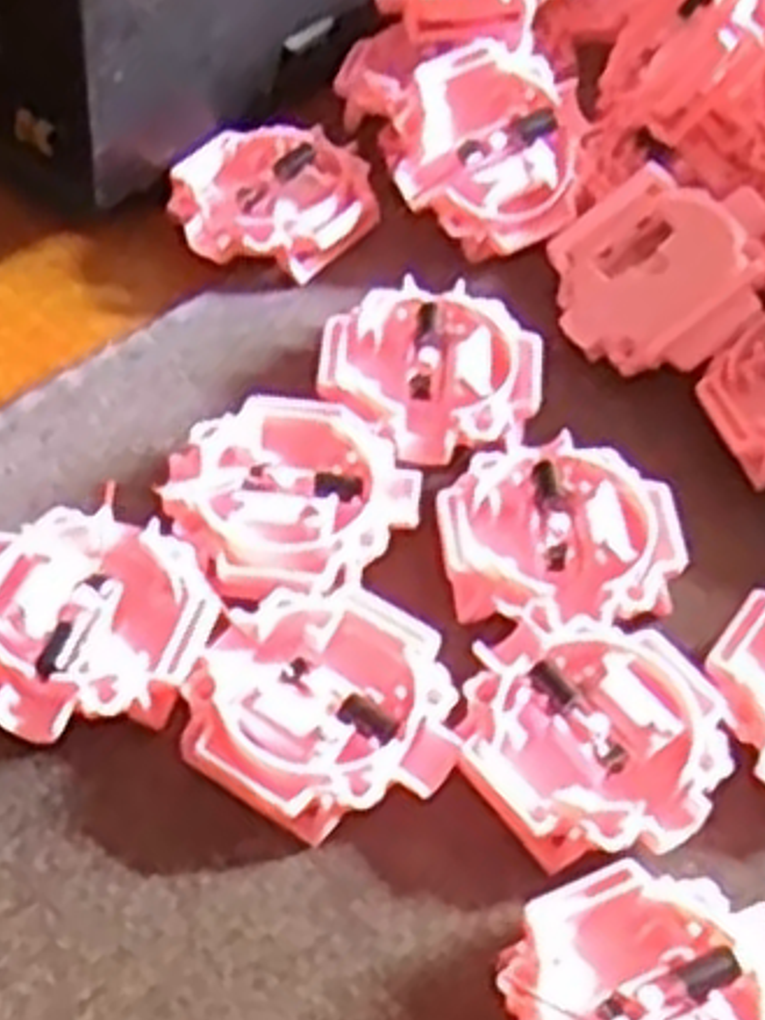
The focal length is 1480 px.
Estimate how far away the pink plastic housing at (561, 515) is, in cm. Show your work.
Opposite edges: (437, 526), (681, 526)
Real size ≈ 5.5 cm
Size in pixels = 681 - 437 = 244 px
Depth = focal length · real size / size in pixels = 1480 · 5.5 / 244 = 33.4 cm
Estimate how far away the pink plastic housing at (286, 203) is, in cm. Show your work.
Opposite edges: (167, 206), (379, 206)
Real size ≈ 5.7 cm
Size in pixels = 379 - 167 = 212 px
Depth = focal length · real size / size in pixels = 1480 · 5.7 / 212 = 39.8 cm
